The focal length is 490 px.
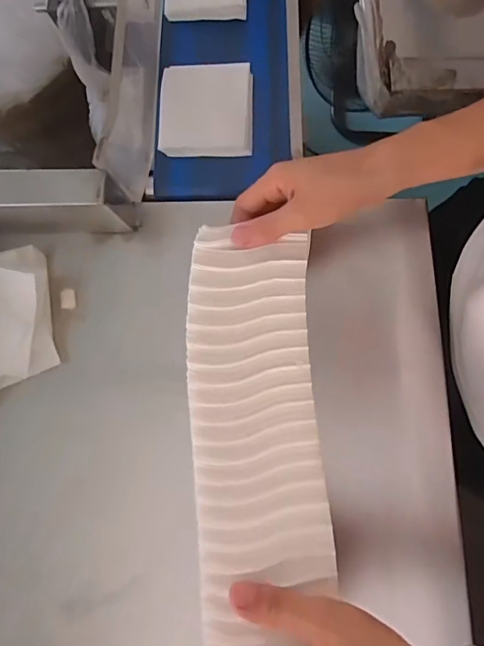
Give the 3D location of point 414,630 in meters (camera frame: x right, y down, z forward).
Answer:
(0.155, 0.262, 0.503)

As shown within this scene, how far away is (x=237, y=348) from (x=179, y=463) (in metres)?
0.146

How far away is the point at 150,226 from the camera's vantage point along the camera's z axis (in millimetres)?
500

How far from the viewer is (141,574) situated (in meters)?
0.484

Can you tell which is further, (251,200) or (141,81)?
(141,81)

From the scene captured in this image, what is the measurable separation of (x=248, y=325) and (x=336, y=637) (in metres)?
0.202

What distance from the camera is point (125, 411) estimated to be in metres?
0.504

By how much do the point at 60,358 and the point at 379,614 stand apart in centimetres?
37.8

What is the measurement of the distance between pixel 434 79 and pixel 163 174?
11.11 inches

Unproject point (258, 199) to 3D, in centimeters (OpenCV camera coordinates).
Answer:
(1.4, -10.7, 40.1)

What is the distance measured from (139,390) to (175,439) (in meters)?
0.057

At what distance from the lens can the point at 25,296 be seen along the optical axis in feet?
1.531

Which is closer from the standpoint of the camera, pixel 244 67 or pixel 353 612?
pixel 353 612

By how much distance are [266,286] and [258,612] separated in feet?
0.703

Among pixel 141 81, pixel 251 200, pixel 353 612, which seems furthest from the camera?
pixel 141 81

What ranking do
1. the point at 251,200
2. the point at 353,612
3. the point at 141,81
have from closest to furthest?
the point at 353,612, the point at 251,200, the point at 141,81

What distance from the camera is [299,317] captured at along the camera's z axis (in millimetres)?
389

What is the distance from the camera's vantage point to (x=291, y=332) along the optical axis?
0.390 m

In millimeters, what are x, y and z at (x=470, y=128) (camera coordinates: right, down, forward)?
(167, -143, 331)

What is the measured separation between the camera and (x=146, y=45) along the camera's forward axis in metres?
0.509

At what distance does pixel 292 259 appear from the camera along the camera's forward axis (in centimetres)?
39.5

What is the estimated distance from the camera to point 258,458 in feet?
1.285

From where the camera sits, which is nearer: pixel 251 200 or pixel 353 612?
pixel 353 612
